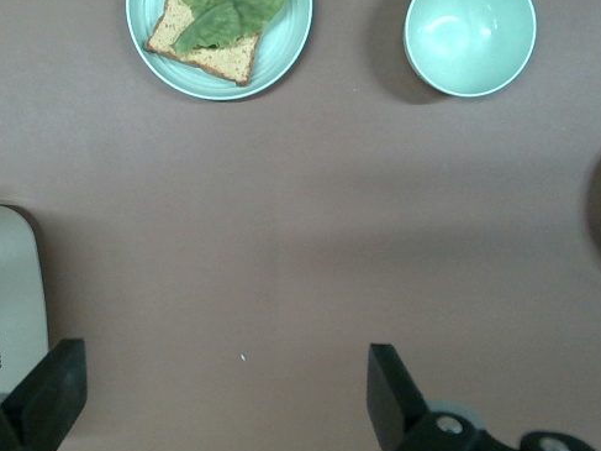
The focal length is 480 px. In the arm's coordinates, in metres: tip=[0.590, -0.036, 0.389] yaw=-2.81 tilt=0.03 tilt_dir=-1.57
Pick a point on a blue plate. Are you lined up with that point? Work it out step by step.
Blue plate: pixel (285, 35)
Spot straight below the gripper: (247, 221)
Gap right in the picture: about 0.047 m
Gap up in the picture: about 0.206 m
Picture right, in the arm's axes = (cos(yaw), sin(yaw)) = (cos(-2.81), sin(-2.81)) = (-0.946, -0.326)
Picture up, in the arm's axes = (-sin(yaw), cos(yaw)) = (0.326, -0.946)
Move = gap right * picture right + gap up * picture up = 0.047 * (-0.946, -0.326) + 0.206 * (0.326, -0.946) = (0.023, -0.210) m
Target = tip + move = (0.590, -0.036) + (0.023, -0.210) = (0.613, -0.246) m
Distance to move = sqrt(0.023^2 + (-0.210)^2) = 0.211 m
Lined up (within 0.02 m)? 0.211 >= 0.02, so no
